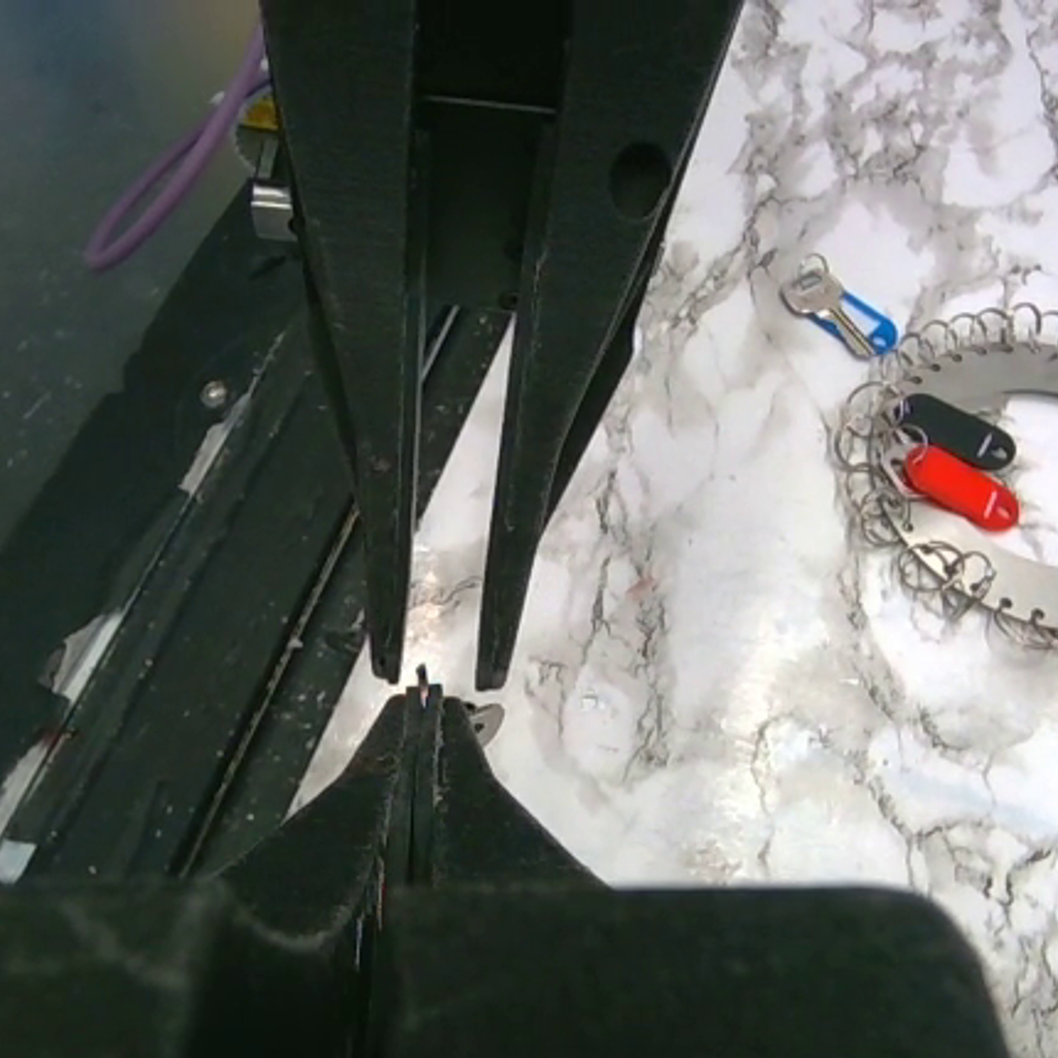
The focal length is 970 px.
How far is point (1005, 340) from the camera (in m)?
0.412
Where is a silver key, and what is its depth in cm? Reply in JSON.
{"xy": [813, 294], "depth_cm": 43.5}
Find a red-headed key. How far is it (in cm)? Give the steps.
Position in the image: (938, 473)
Endpoints: (905, 458), (1017, 519)
Apparent size = sqrt((1017 - 905)**2 + (519 - 458)**2) = 128 px
True size ~ 5.0 cm
Distance from the camera = focal length * true size / apparent size = 970 * 5.0 / 128 = 37.9 cm
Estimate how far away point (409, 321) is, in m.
0.140
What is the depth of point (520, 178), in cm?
15.8
